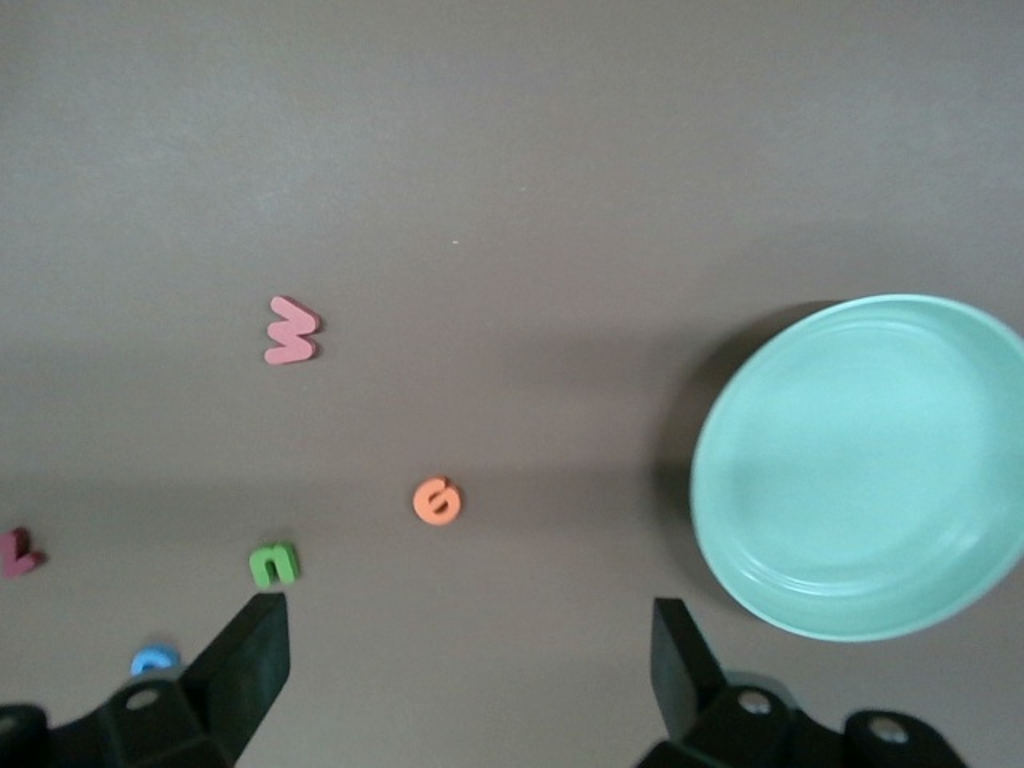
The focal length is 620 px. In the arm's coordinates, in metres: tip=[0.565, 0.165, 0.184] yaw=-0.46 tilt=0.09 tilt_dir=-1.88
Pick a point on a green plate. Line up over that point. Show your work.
Green plate: pixel (858, 479)
Where the gripper would land: (488, 425)
Gap right in the image ≈ 0.212 m
Gap up in the image ≈ -0.036 m
Image right, in the arm's axes = (cos(yaw), sin(yaw)) = (cos(-0.46), sin(-0.46)) = (0.896, -0.444)
Image up, in the arm's axes = (-sin(yaw), cos(yaw)) = (0.444, 0.896)
Move = gap right · image right + gap up · image up = 0.212 · (0.896, -0.444) + (-0.036) · (0.444, 0.896) = (0.174, -0.126) m
New position = tip + move = (0.565, 0.165) + (0.174, -0.126) = (0.739, 0.039) m
Length of the move = √(0.174² + (-0.126)²) = 0.215 m
Already lined up (within 0.02 m)? 0.215 ≥ 0.02, so no
